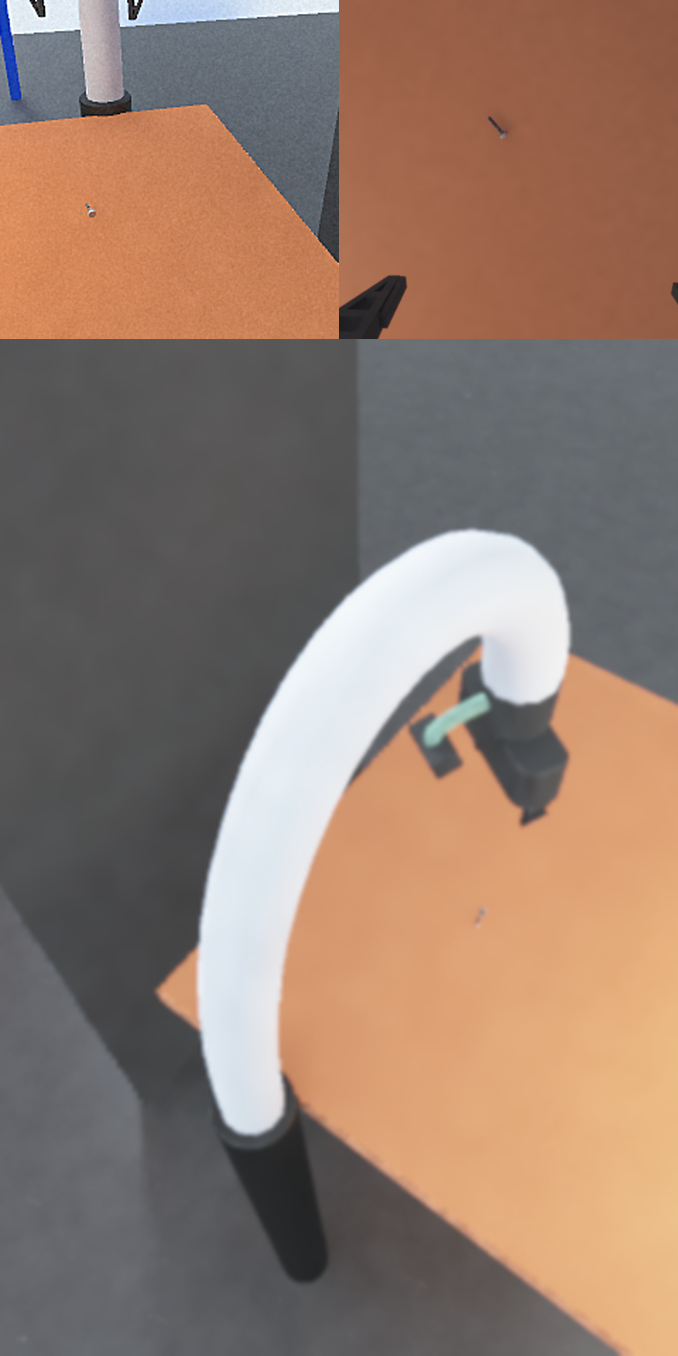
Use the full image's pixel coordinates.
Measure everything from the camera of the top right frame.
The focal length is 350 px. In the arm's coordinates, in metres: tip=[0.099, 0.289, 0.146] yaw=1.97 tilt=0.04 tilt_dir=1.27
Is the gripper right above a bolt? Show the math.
Bolt: pixel (498, 128)
Where the gripper would land: (516, 129)
Error right in the picture ~ -0.017 m
Error up in the picture ~ 0.003 m
Picture right, in the arm's axes = (cos(yaw), sin(yaw)) = (cos(1.97), sin(1.97)) = (-0.389, 0.921)
Picture up, in the arm's axes = (-sin(yaw), cos(yaw)) = (-0.921, -0.389)
Move = error right * picture right + error up * picture up = -0.017 * (-0.389, 0.921) + 0.003 * (-0.921, -0.389) = (0.004, -0.017) m
New position = tip + move = (0.099, 0.289) + (0.004, -0.017) = (0.103, 0.272) m
Distance to move = sqrt(0.004**2 + (-0.017)**2) = 0.017 m
Lined up (within 0.02 m)? 0.017 < 0.02, so yes
